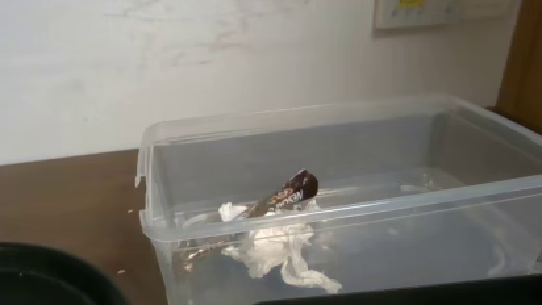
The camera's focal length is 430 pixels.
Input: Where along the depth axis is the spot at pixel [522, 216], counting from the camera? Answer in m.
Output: 0.334
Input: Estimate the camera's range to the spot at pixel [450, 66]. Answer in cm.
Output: 68.1
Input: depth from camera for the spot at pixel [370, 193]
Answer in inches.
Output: 19.1
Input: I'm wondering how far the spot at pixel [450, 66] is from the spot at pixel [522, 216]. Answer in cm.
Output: 40.0
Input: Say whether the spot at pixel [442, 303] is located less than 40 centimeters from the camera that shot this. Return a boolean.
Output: true
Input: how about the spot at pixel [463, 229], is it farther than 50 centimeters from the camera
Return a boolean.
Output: false
